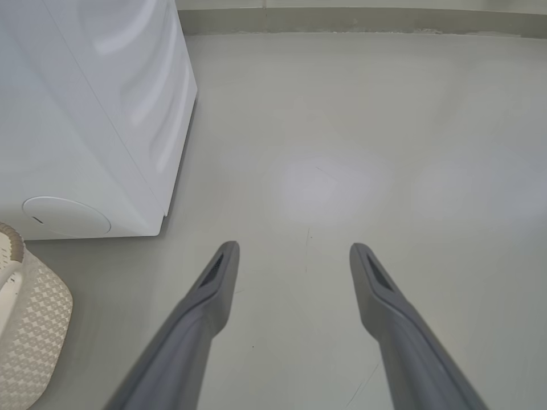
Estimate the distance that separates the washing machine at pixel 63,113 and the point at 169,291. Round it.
Best guess: 24 cm.
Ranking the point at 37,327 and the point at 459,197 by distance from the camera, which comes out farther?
The more distant is the point at 459,197.
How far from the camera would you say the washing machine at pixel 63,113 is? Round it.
25 cm or so.
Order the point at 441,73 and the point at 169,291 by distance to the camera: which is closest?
The point at 169,291 is nearer the lens.
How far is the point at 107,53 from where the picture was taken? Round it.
The depth is 30 cm.
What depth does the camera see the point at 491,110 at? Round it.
Approximately 56 cm.
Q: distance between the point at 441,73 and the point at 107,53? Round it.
About 69 cm.
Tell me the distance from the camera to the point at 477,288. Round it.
Around 35 cm.
